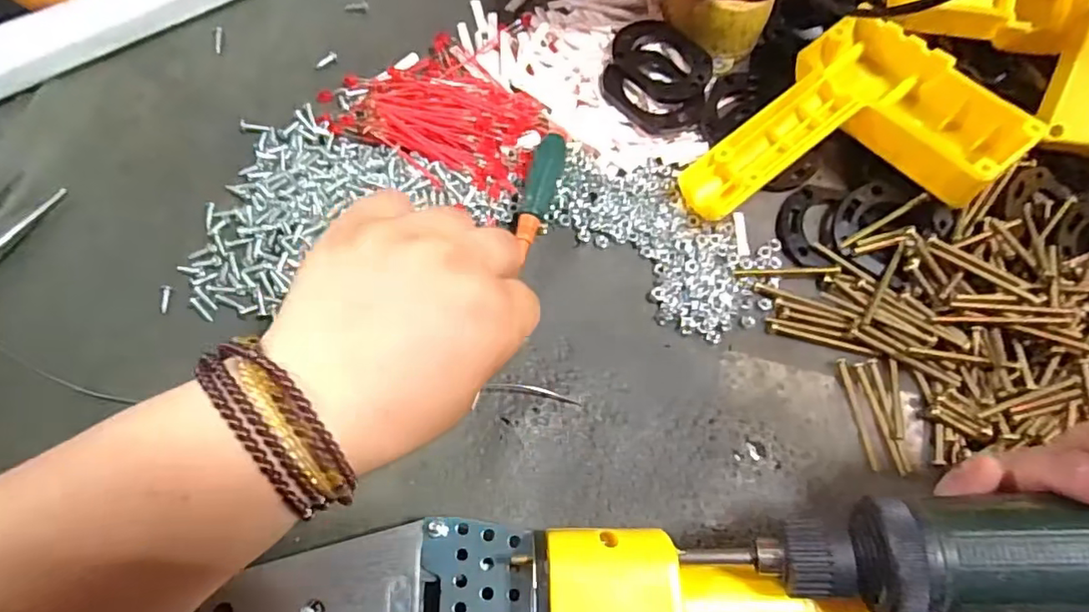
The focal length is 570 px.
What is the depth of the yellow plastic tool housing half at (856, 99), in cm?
29.7
